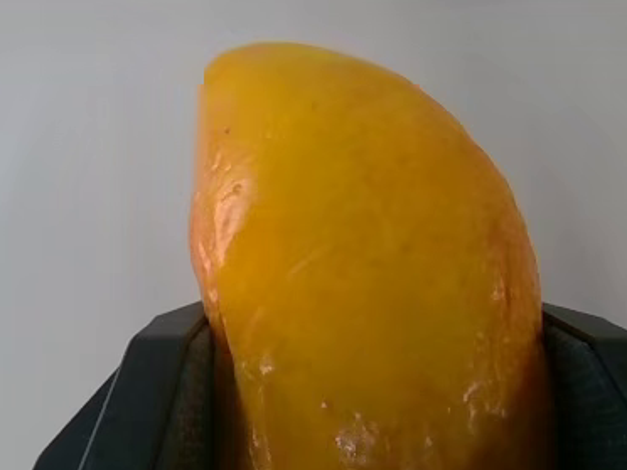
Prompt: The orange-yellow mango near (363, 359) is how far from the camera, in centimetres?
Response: 7.2

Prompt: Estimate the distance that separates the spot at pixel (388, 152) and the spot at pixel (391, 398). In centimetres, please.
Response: 3.1

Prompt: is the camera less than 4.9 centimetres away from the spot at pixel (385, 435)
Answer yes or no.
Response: no

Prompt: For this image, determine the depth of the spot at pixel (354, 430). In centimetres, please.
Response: 6.9

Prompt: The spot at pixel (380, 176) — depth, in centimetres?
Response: 8.1

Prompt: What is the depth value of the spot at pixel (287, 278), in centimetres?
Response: 7.7

